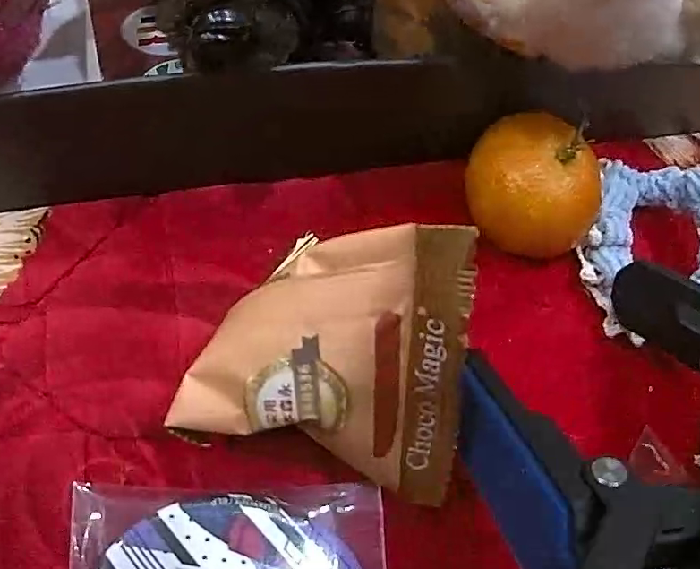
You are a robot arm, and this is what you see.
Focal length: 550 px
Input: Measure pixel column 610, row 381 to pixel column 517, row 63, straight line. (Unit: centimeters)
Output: 8.6 cm.
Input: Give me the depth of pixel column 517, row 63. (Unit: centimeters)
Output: 12.6 cm.
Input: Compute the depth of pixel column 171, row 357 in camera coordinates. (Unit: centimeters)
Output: 11.2 cm.
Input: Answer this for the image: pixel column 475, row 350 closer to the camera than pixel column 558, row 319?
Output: Yes.
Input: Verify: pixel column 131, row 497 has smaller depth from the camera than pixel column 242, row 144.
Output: Yes.
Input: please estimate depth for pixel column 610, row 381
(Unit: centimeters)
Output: 13.7 cm.
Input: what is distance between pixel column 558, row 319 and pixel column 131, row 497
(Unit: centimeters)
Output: 11.2 cm.
